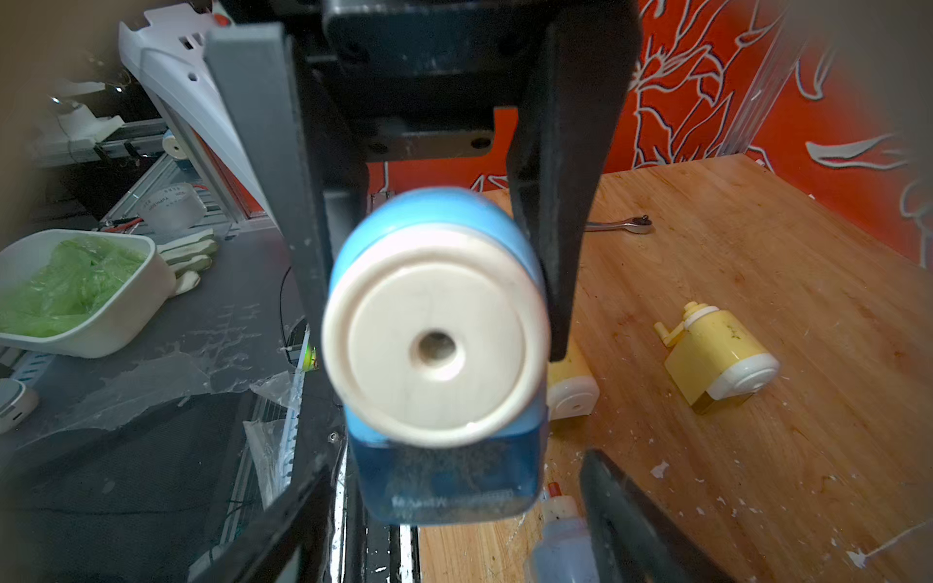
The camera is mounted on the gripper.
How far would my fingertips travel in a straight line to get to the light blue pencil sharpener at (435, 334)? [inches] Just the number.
1.9
